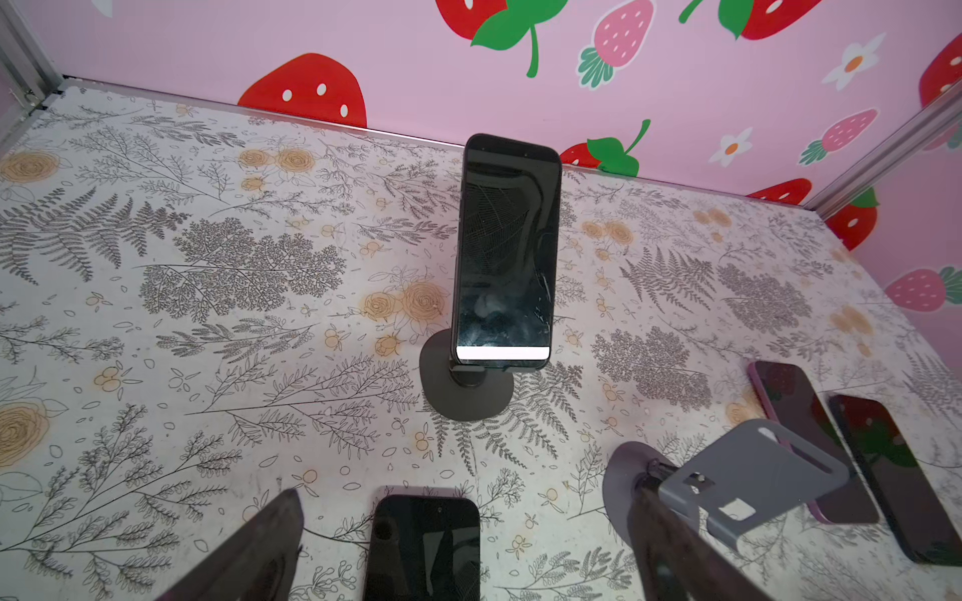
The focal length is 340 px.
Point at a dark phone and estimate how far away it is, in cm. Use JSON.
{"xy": [426, 533], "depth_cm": 21.9}
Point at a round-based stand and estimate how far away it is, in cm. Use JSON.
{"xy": [466, 395], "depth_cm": 27.4}
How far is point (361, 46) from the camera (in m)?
0.36
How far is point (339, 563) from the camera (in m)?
0.20
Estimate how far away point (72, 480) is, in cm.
19.6
